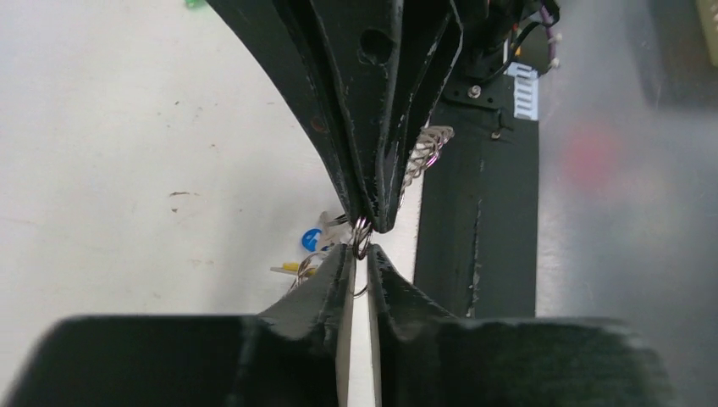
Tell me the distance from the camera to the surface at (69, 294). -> 31.0 cm.
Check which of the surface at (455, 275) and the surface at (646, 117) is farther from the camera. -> The surface at (646, 117).
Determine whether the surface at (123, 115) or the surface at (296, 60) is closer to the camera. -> The surface at (296, 60).
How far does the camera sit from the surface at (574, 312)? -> 37.0 cm.
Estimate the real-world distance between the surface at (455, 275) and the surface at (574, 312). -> 13.0 cm.
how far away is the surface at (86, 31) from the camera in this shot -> 37.1 cm.
